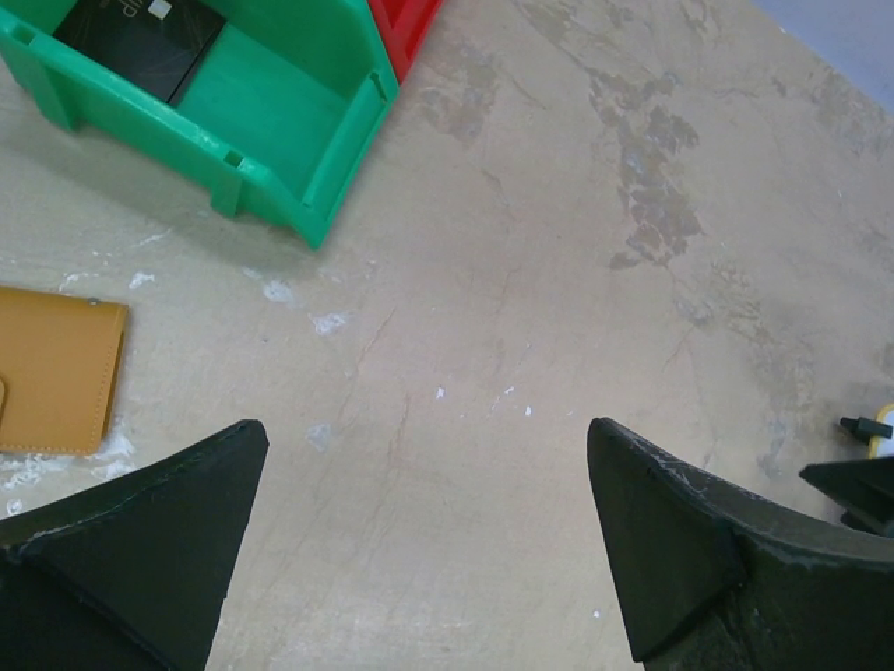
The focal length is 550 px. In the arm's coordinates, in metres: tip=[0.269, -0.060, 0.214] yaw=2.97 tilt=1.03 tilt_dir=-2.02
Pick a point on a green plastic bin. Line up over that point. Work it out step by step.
Green plastic bin: pixel (347, 148)
Where the gripper would land: (298, 421)
Offset right in the picture ≈ 0.013 m
Offset up in the picture ≈ 0.157 m
Picture right, in the arm's axes = (cos(yaw), sin(yaw)) = (cos(2.97), sin(2.97)) = (-0.985, 0.171)
Picture up, in the arm's axes = (-sin(yaw), cos(yaw)) = (-0.171, -0.985)
Move = offset right × picture right + offset up × picture up = 0.013 × (-0.985, 0.171) + 0.157 × (-0.171, -0.985) = (-0.040, -0.152) m
New position = tip + move = (0.269, -0.060) + (-0.040, -0.152) = (0.229, -0.212) m
Length of the move = √((-0.040)² + (-0.152)²) = 0.157 m
Lined up to begin with (within 0.02 m)? 0.157 ≥ 0.02, so no
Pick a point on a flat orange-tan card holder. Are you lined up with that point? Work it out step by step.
Flat orange-tan card holder: pixel (48, 371)
Where the gripper would land: (298, 421)
Offset right in the picture ≈ -0.124 m
Offset up in the picture ≈ 0.024 m
Picture right, in the arm's axes = (cos(yaw), sin(yaw)) = (cos(2.97), sin(2.97)) = (-0.985, 0.171)
Picture up, in the arm's axes = (-sin(yaw), cos(yaw)) = (-0.171, -0.985)
Move = offset right × picture right + offset up × picture up = -0.124 × (-0.985, 0.171) + 0.024 × (-0.171, -0.985) = (0.118, -0.045) m
New position = tip + move = (0.269, -0.060) + (0.118, -0.045) = (0.387, -0.105) m
Length of the move = √(0.118² + (-0.045)²) = 0.126 m
Lined up (within 0.02 m)? 0.126 ≥ 0.02, so no
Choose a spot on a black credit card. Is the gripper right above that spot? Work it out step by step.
Black credit card: pixel (140, 39)
Where the gripper would land: (298, 421)
Offset right in the picture ≈ -0.099 m
Offset up in the picture ≈ 0.212 m
Picture right, in the arm's axes = (cos(yaw), sin(yaw)) = (cos(2.97), sin(2.97)) = (-0.985, 0.171)
Picture up, in the arm's axes = (-sin(yaw), cos(yaw)) = (-0.171, -0.985)
Move = offset right × picture right + offset up × picture up = -0.099 × (-0.985, 0.171) + 0.212 × (-0.171, -0.985) = (0.061, -0.226) m
New position = tip + move = (0.269, -0.060) + (0.061, -0.226) = (0.330, -0.286) m
Length of the move = √(0.061² + (-0.226)²) = 0.234 m
Lined up (within 0.02 m)? 0.234 ≥ 0.02, so no
